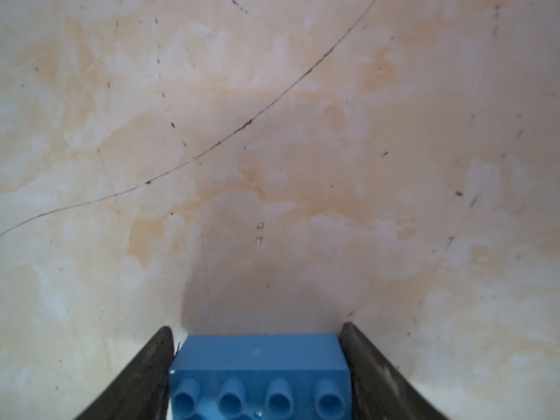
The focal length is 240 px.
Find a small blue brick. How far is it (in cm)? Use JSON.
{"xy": [239, 379], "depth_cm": 8.1}
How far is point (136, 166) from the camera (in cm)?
10.2
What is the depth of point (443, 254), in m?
0.092
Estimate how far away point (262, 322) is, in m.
0.101
